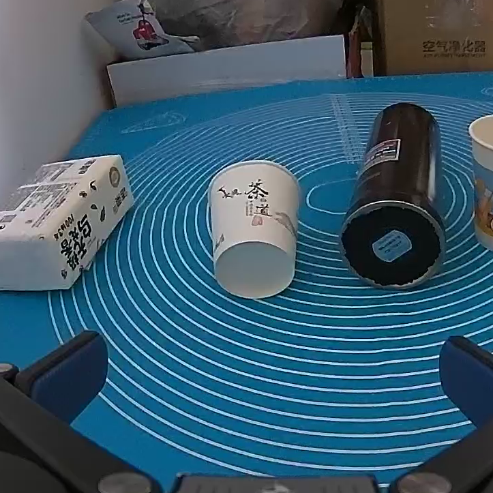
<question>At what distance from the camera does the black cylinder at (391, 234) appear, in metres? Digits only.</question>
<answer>0.306</answer>
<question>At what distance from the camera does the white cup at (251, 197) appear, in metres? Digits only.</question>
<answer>0.331</answer>
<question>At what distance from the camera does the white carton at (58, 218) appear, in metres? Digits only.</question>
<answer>0.343</answer>
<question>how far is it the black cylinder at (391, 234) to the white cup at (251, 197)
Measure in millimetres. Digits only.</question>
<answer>93</answer>
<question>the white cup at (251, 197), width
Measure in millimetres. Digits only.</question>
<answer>55</answer>
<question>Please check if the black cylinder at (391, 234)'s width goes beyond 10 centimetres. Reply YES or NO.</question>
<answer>NO</answer>
